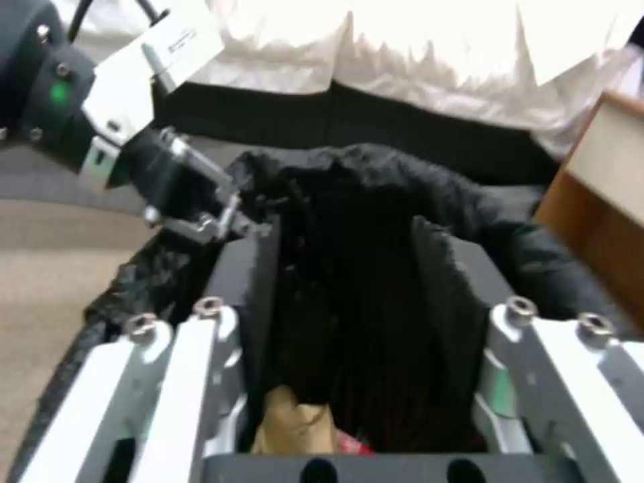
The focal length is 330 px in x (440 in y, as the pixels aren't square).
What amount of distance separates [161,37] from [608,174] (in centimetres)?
101.0

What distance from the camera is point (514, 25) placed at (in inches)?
26.61

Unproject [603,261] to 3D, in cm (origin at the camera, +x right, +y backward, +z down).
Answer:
(90.8, -105.7, 4.9)

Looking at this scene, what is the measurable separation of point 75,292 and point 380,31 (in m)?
0.642

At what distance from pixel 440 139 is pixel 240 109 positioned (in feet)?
1.569

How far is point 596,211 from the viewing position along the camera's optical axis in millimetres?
1048

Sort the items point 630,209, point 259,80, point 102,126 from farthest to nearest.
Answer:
point 630,209
point 259,80
point 102,126

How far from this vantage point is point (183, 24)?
202mm

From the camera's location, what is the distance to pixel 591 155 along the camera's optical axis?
840mm

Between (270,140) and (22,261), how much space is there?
0.477m

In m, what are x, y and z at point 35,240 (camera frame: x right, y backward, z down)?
(-0.543, -0.607, -0.002)

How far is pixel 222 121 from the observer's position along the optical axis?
0.638m

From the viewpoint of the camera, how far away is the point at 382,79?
65.1 centimetres

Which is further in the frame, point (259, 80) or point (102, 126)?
point (259, 80)

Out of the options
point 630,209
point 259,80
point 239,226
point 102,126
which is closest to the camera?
point 102,126

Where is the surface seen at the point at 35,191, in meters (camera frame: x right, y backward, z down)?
(-0.574, -0.642, -0.075)

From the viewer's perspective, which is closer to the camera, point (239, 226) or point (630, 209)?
point (239, 226)

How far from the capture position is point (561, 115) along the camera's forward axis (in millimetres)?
782

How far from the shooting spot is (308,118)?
26.80 inches

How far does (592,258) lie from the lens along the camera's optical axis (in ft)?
3.552

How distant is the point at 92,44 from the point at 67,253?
30.6 centimetres

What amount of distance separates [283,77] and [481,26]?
41.2 centimetres

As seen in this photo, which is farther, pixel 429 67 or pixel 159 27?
pixel 429 67
